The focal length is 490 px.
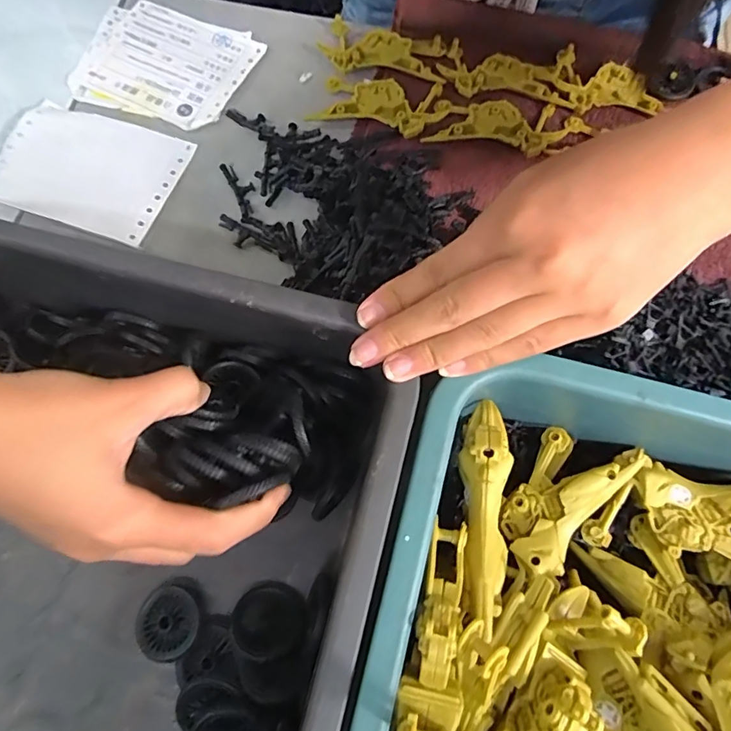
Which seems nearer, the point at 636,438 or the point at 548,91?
the point at 636,438

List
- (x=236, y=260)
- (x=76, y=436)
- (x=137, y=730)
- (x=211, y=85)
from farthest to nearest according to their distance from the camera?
1. (x=211, y=85)
2. (x=236, y=260)
3. (x=137, y=730)
4. (x=76, y=436)

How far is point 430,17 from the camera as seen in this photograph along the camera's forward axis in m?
0.383

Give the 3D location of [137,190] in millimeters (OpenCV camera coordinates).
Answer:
(-168, -129, 364)

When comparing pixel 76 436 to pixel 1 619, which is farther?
pixel 1 619

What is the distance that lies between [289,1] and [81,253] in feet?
2.233

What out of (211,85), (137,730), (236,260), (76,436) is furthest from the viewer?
(211,85)

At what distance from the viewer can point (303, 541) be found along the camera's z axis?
0.296 meters

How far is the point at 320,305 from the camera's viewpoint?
0.238 metres

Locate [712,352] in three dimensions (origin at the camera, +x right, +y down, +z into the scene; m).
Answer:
(0.206, -0.008, 0.293)

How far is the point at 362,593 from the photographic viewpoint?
0.201 metres

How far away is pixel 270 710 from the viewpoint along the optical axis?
0.828ft

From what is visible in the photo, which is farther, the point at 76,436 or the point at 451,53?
the point at 451,53

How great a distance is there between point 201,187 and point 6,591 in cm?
29.3

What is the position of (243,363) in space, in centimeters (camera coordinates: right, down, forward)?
(-7.1, -0.1, 29.0)

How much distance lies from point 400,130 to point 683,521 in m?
0.318

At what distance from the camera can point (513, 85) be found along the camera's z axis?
39.7 cm

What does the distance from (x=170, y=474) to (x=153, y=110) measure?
0.314 metres

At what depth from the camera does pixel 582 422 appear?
0.281 meters

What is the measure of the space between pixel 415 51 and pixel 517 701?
0.450 meters

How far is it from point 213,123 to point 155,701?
39.3 centimetres

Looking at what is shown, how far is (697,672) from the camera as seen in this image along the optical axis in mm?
211

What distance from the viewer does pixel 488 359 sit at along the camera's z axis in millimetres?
217
